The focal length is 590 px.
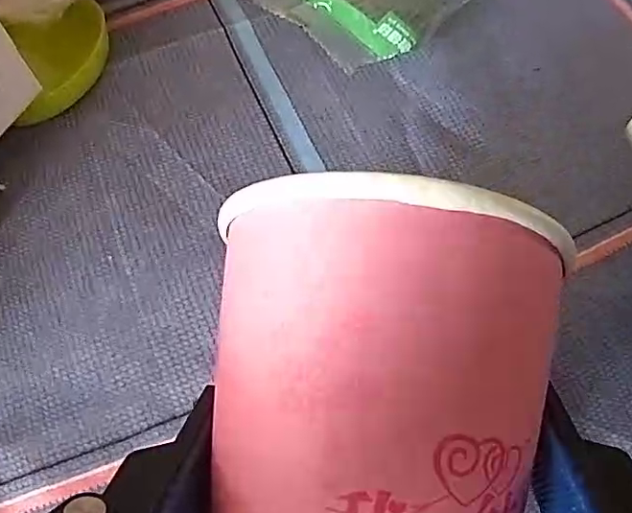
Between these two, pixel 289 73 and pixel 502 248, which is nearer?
pixel 502 248

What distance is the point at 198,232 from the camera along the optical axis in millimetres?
166

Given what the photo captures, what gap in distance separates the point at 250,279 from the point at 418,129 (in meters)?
0.111

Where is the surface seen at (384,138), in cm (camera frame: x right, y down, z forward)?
(2.1, -3.7, 18.2)

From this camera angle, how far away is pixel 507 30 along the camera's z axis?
20.5 cm

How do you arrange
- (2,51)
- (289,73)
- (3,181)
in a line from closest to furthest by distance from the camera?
1. (2,51)
2. (3,181)
3. (289,73)

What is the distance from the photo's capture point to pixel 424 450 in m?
0.077

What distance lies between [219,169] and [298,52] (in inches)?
2.11

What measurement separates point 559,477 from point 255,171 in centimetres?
12.3

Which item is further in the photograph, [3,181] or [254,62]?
[254,62]

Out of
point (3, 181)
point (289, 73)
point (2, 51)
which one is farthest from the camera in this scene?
point (289, 73)

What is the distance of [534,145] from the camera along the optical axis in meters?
0.184

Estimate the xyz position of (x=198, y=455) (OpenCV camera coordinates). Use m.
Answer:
(-0.020, 0.032, 0.092)

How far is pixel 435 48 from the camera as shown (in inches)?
7.84

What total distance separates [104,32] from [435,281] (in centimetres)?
15.9

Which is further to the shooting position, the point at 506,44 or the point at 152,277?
the point at 506,44

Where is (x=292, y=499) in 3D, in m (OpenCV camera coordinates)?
(-0.004, 0.034, 0.079)

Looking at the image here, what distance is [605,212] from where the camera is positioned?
6.87 inches

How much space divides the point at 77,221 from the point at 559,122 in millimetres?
161

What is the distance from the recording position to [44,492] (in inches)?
5.28

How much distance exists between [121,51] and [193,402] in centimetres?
12.5

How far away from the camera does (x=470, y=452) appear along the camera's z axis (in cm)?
7.9

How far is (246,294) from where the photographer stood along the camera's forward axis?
91mm
